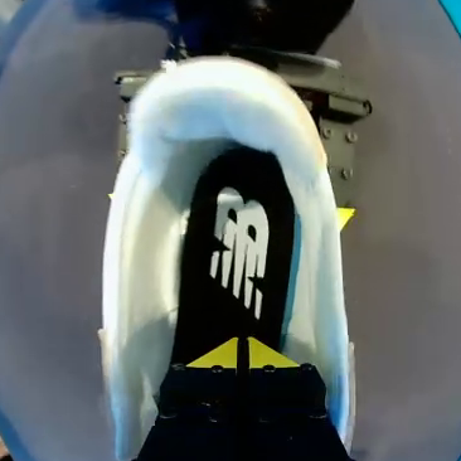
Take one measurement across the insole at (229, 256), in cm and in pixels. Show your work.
True size ≈ 5.1 cm
Opposite edges: (183, 252), (290, 263)
Apparent size = √((290 − 183)² + (263 − 252)²) = 108 px
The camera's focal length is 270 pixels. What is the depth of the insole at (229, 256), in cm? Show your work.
Depth = focal length × true size / apparent size = 270 × 5.1 / 108 = 12.8 cm
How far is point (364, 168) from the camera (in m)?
0.169
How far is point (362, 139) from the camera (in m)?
0.169
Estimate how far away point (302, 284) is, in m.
0.116
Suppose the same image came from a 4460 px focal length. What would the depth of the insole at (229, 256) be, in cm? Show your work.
Depth = focal length × true size / apparent size = 4460 × 5.1 / 108 = 210.6 cm
